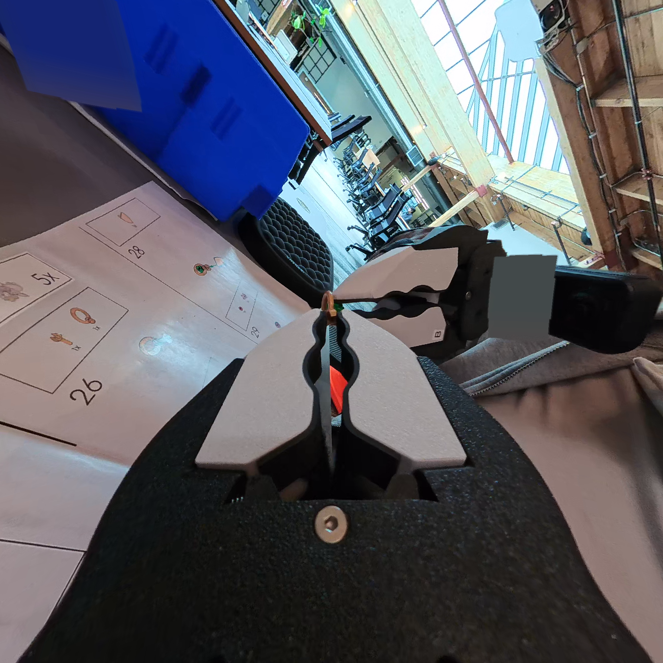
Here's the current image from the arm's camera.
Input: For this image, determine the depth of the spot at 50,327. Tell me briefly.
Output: The camera is separated from the spot at 50,327 by 10.9 cm.
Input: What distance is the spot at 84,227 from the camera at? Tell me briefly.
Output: The spot at 84,227 appears at a camera distance of 14.6 cm.
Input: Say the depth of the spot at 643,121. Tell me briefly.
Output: Looking through the camera, the spot at 643,121 is about 303.5 cm away.
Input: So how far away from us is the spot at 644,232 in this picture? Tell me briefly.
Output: The z-distance from the camera to the spot at 644,232 is 385.1 cm.
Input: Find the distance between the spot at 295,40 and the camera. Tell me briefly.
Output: The depth of the spot at 295,40 is 483.9 cm.
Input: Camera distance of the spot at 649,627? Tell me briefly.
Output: Relative to the camera, the spot at 649,627 sits at a depth of 16.0 cm.
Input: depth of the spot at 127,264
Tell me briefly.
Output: The spot at 127,264 appears at a camera distance of 15.4 cm.
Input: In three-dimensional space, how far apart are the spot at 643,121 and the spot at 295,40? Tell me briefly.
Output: The straight-line distance between the spot at 643,121 and the spot at 295,40 is 521.1 cm.
